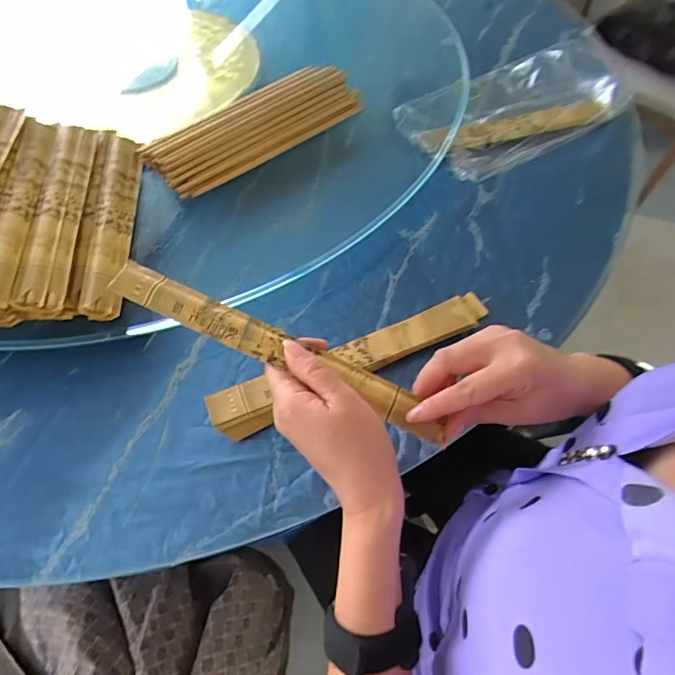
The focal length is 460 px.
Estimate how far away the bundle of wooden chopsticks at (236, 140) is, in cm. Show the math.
Edge pixels: (160, 175), (347, 83)
Real size ~ 25.4 cm
Size in the image = sqrt((347 - 160)**2 + (175 - 83)**2) = 208 px
Distance from the camera = focal length * real size / size in the image = 460 * 25.4 / 208 = 56.2 cm
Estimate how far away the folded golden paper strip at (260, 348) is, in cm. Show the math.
Edge pixels: (118, 274), (442, 427)
Real size ~ 25.6 cm
Size in the image = sqrt((442 - 118)**2 + (427 - 274)**2) = 358 px
Distance from the camera = focal length * real size / size in the image = 460 * 25.6 / 358 = 32.9 cm
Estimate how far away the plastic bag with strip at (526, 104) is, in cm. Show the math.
Edge pixels: (422, 150), (614, 71)
Real size ~ 27.6 cm
Size in the image = sqrt((614 - 422)**2 + (150 - 71)**2) = 208 px
Distance from the camera = focal length * real size / size in the image = 460 * 27.6 / 208 = 61.0 cm
